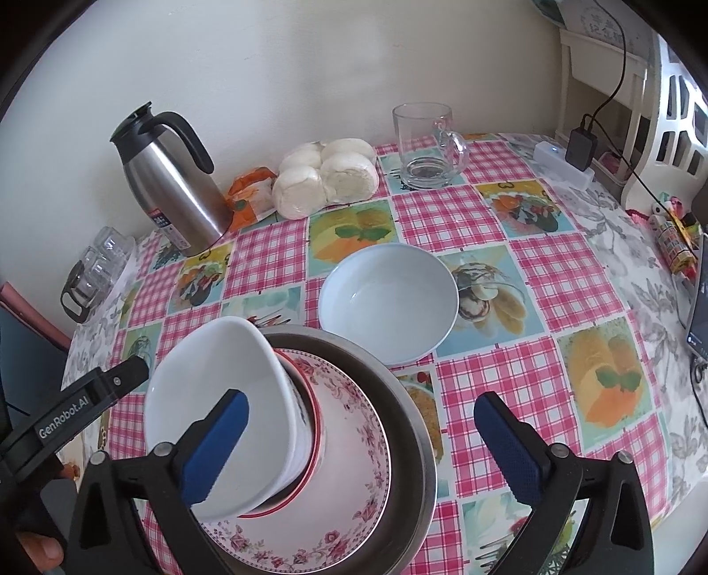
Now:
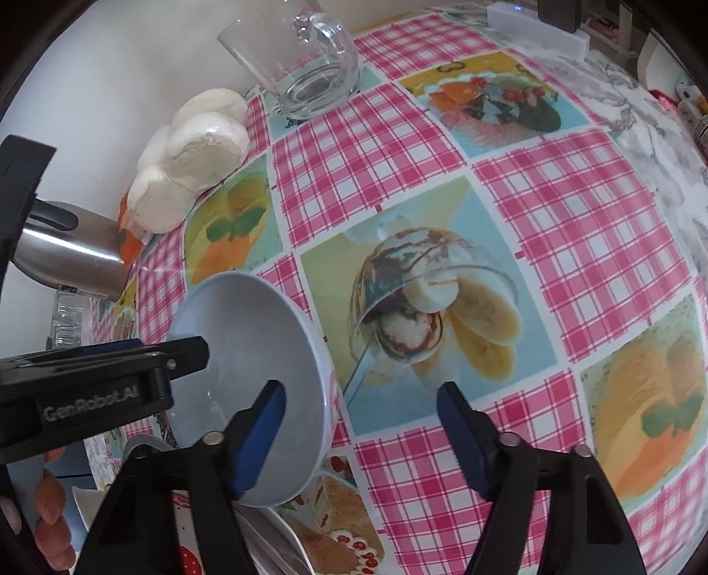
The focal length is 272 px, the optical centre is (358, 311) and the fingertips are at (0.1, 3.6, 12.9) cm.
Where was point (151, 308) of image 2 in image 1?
[254, 266]
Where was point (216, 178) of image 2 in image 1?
[347, 199]
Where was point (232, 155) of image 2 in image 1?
[367, 191]
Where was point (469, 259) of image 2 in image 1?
[504, 281]
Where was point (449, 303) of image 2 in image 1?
[493, 297]
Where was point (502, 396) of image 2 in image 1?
[518, 342]
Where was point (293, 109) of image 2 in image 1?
[409, 179]
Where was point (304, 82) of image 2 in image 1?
[418, 164]
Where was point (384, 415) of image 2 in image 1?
[457, 346]
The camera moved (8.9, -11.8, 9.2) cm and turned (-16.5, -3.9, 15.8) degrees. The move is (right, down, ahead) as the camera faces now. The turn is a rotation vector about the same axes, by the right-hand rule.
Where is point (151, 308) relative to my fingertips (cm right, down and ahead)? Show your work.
Same point in image 1: (254, 266)
Lens distortion: too large to triangulate
Depth ≈ 24.0 cm
Right of the camera ≈ -23.2 cm
Down from the camera ≈ -0.3 cm
Offset = (right, down, depth) − fingertips = (-23.2, -0.3, 24.0) − (0.1, 3.6, 12.9) = (-23.3, -3.9, 11.1) cm
Between the fingers? no
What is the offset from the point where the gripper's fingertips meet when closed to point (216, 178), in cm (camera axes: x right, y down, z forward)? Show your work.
Same point in image 1: (347, 199)
Lens distortion: too large to triangulate
Depth ≈ 21.2 cm
Right of the camera ≈ -13.6 cm
Down from the camera ≈ -12.8 cm
Offset = (right, down, depth) − fingertips = (-13.6, -12.8, 21.2) − (0.1, 3.6, 12.9) = (-13.7, -16.4, 8.3) cm
Between the fingers? no
